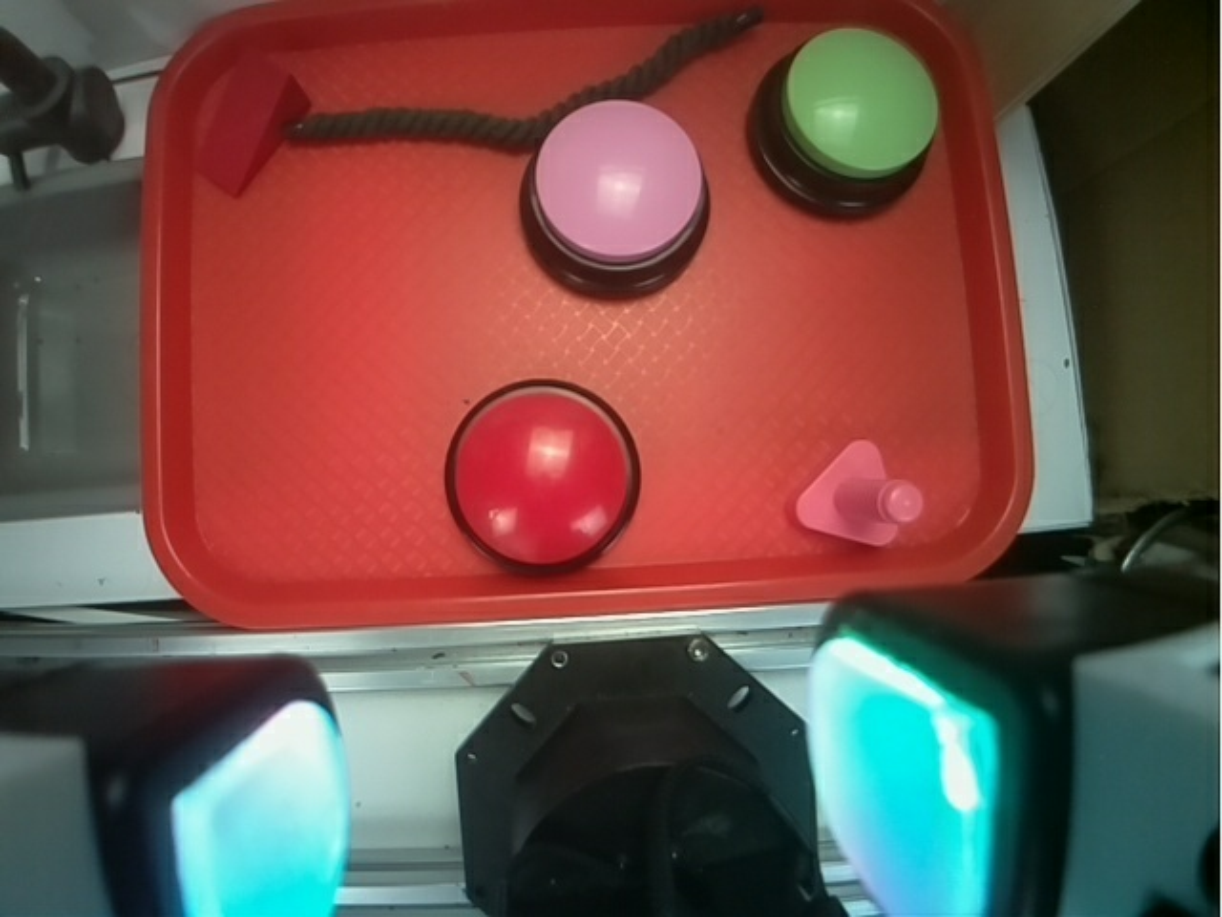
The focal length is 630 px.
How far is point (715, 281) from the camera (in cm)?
29.4
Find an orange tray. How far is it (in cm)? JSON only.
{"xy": [344, 365], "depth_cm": 29.1}
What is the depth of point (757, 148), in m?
0.296
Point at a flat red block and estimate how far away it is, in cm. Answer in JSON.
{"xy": [245, 128], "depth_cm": 28.8}
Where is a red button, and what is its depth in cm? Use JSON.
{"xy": [543, 474], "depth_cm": 25.3}
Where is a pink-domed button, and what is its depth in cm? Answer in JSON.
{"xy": [615, 190], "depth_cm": 25.8}
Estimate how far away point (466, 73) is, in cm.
29.8
